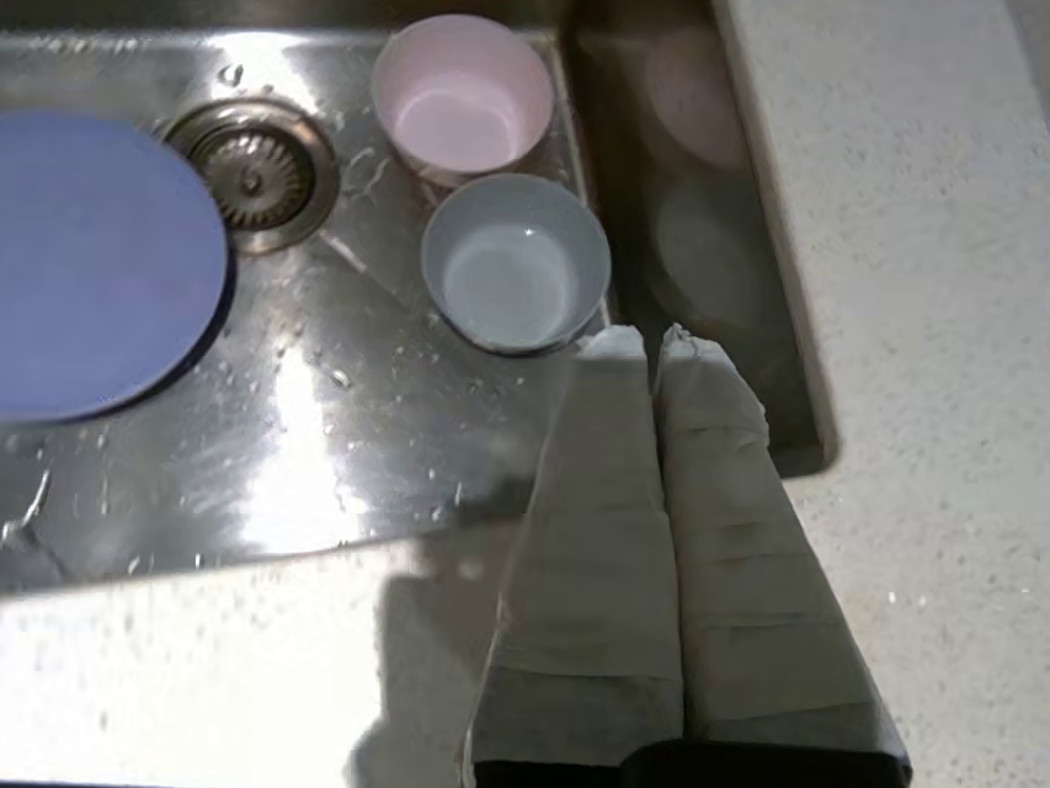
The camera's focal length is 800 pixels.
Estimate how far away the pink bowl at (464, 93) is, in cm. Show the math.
Physical span ≈ 12.4 cm
Edge pixels: (381, 122), (544, 67)
Span in pixels = sqrt((544 - 381)^2 + (122 - 67)^2) = 172 px
Depth = focal length * physical span / span in pixels = 800 * 12.4 / 172 = 57.7 cm
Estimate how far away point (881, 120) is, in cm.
39.4
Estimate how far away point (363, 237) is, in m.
0.560
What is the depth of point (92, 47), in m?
0.550
